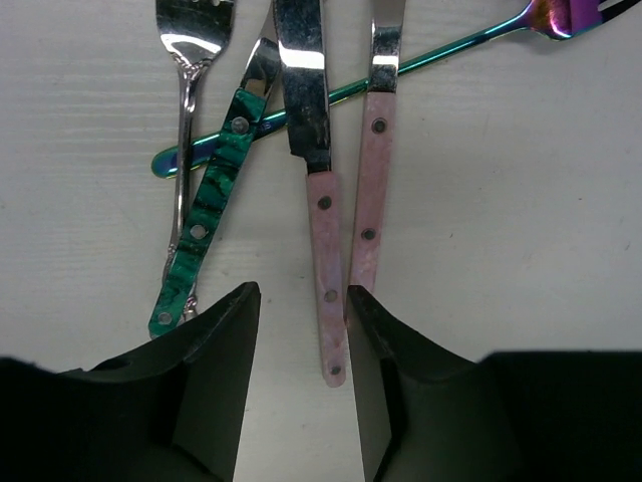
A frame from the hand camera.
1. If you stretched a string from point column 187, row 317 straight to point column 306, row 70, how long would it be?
4.9 in
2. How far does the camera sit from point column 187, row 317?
7.5 in
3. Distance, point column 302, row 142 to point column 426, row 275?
3.6 in
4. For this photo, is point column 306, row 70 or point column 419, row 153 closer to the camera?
point column 306, row 70
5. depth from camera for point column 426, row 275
7.6 in
